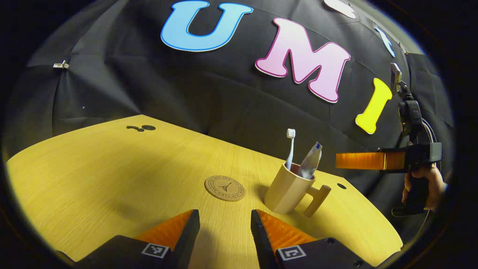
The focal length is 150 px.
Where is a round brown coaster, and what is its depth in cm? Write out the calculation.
Location: (224, 188)
Edge pixels: (205, 180), (244, 196)
Span in pixels = sqrt((244 - 205)^2 + (196 - 180)^2) = 42 px
Real span ≈ 8.8 cm
Depth = focal length * real span / span in pixels = 150 * 8.8 / 42 = 31.4 cm
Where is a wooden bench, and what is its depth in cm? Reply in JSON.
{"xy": [116, 175], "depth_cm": 22.3}
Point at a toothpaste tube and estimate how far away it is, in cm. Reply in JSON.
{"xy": [309, 160], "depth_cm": 23.9}
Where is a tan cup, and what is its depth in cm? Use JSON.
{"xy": [287, 193], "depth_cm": 24.6}
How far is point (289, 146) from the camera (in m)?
0.577
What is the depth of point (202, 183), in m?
0.301
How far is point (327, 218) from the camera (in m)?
0.263
